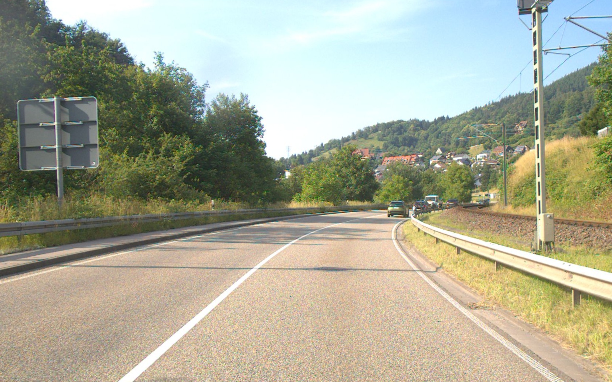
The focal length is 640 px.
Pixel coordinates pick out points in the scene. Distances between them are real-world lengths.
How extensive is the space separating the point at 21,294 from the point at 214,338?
4.55 meters

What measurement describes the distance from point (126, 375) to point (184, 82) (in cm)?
4376

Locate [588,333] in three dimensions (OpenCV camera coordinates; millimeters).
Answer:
(3105, 1498, 6922)

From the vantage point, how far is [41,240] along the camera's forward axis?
17.5m

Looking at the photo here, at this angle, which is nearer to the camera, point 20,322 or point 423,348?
point 423,348

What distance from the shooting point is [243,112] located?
50538mm

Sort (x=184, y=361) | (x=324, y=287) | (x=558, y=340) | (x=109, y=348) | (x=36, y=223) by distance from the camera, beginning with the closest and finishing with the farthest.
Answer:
1. (x=184, y=361)
2. (x=109, y=348)
3. (x=558, y=340)
4. (x=324, y=287)
5. (x=36, y=223)

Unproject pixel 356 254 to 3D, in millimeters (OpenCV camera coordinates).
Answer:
(1500, 1788, 18877)

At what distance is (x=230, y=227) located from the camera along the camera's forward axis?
3226 cm

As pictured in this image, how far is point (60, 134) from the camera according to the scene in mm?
21829

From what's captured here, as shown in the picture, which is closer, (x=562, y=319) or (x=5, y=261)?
(x=562, y=319)

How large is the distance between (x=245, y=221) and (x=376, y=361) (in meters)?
32.0

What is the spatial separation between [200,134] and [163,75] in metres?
4.80

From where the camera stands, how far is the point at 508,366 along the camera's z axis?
240 inches

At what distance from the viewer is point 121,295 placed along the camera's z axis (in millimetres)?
10266

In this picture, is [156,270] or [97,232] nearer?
[156,270]

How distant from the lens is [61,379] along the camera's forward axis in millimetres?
5515

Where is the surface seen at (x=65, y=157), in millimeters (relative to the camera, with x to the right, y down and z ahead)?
(-8062, -1054, 21908)

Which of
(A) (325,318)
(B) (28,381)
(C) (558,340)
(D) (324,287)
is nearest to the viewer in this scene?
(B) (28,381)

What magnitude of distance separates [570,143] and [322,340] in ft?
186

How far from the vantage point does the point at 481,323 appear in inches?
332

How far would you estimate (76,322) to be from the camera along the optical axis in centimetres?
802

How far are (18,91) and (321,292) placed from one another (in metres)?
23.2
